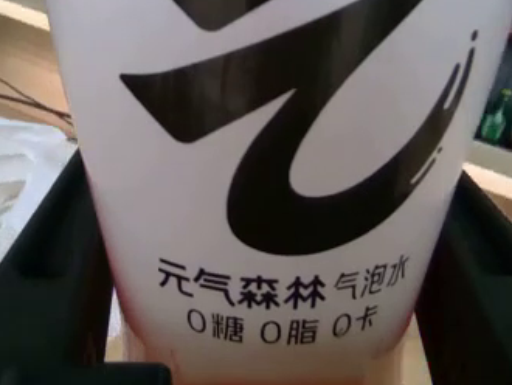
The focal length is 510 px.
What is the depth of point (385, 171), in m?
0.066
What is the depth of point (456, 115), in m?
0.067
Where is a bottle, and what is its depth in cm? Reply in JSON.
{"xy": [284, 98], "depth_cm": 5.9}
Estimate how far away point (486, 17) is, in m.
0.062
